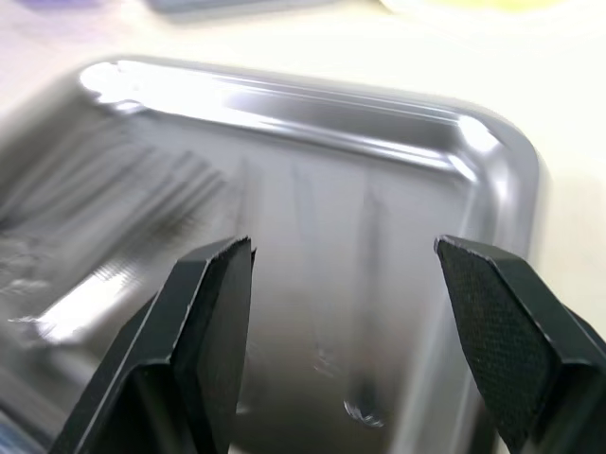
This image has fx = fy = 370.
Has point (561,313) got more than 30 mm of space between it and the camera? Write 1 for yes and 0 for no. 1
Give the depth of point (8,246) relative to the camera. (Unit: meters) It's about 0.206 m away.
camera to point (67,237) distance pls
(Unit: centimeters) 21.0 cm from the camera.
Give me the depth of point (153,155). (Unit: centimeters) Roughly 25.1 cm.
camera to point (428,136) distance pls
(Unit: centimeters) Estimated at 21.0 cm.
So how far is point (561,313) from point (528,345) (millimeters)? About 8 mm, straight-line.
